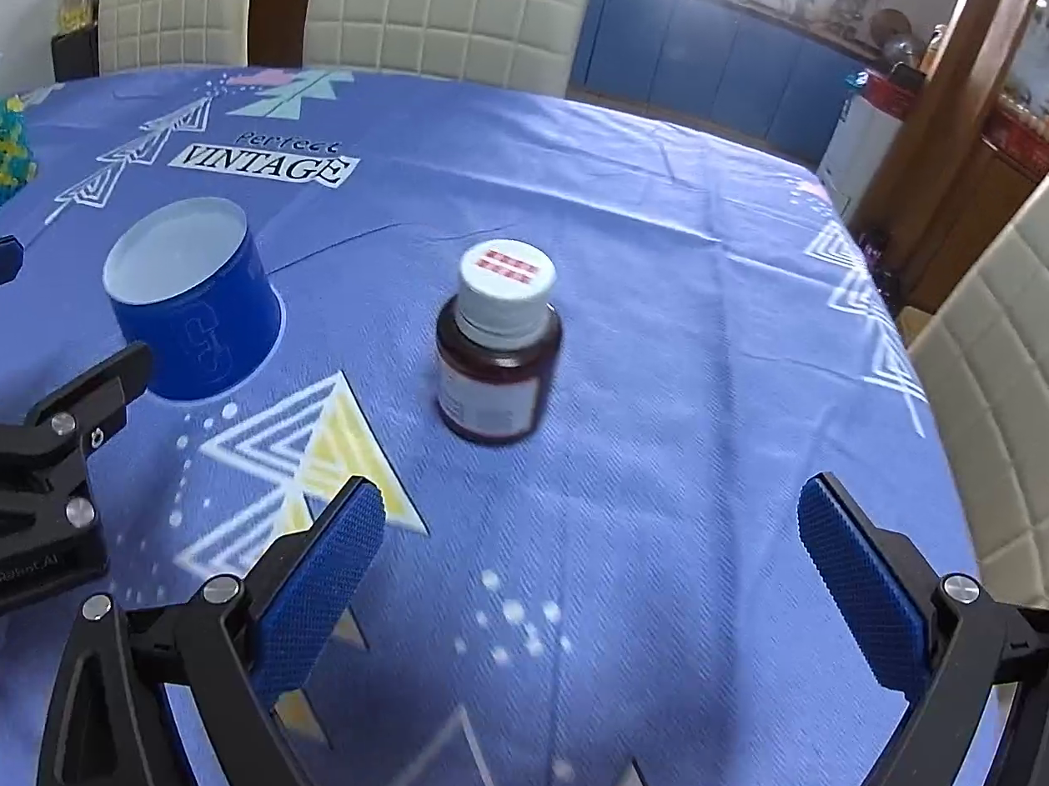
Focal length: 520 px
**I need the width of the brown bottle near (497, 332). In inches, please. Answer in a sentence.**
The real-world width of the brown bottle near (497, 332) is close to 1.6 inches.

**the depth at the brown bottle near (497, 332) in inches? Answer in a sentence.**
Measured from the camera, the brown bottle near (497, 332) is 6.2 inches away.

